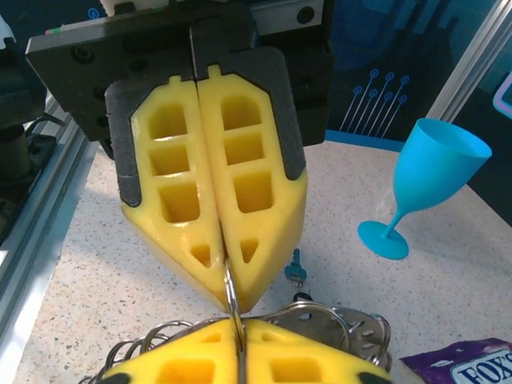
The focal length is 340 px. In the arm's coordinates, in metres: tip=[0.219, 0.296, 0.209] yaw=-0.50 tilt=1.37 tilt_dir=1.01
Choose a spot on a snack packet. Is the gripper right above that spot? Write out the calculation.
Snack packet: pixel (469, 374)
Where the gripper would land: (241, 337)
Offset right in the picture ~ 0.261 m
Offset up in the picture ~ 0.097 m, after correcting for the viewing angle (in raw pixels, the point is below the landing spot)
Picture right, in the arm's axes = (cos(yaw), sin(yaw)) = (cos(-0.50), sin(-0.50)) = (0.878, -0.479)
Picture up, in the arm's axes = (-sin(yaw), cos(yaw)) = (0.479, 0.878)
Move = offset right * picture right + offset up * picture up = 0.261 * (0.878, -0.479) + 0.097 * (0.479, 0.878) = (0.276, -0.040) m
New position = tip + move = (0.219, 0.296) + (0.276, -0.040) = (0.495, 0.256) m
Length of the move = sqrt(0.276**2 + (-0.040)**2) = 0.279 m
Lined up (within 0.02 m)? 0.279 >= 0.02, so no
